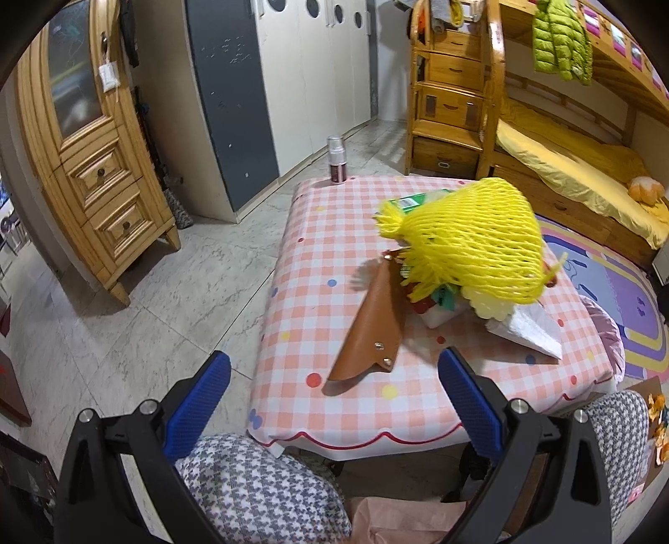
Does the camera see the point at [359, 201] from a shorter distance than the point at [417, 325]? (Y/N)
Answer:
N
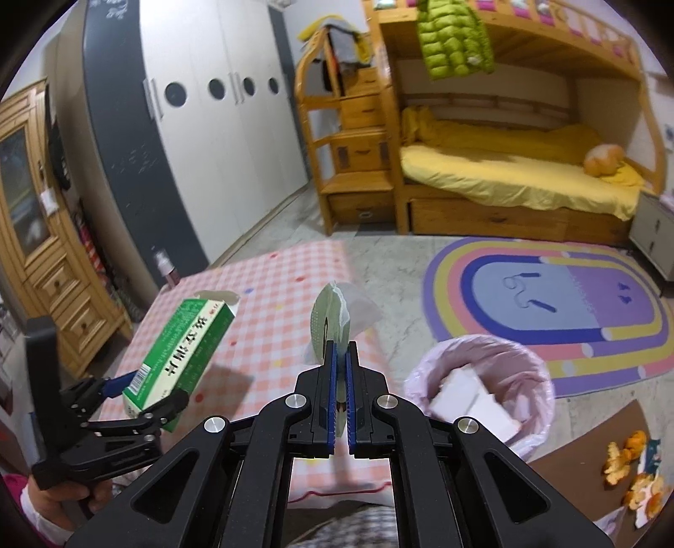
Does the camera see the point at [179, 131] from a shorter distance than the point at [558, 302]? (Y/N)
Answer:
N
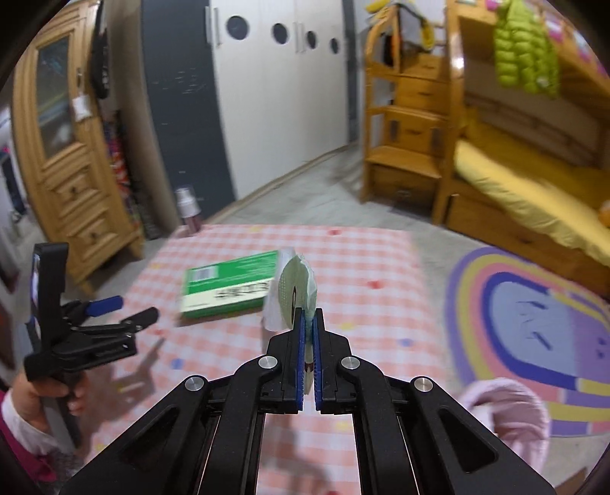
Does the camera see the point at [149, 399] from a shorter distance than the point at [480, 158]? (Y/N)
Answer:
Y
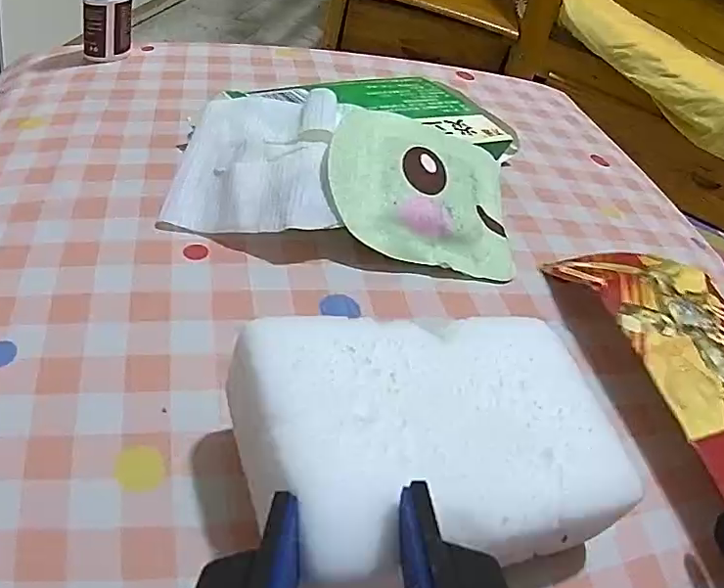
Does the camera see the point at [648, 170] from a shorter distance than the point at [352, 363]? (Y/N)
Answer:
N
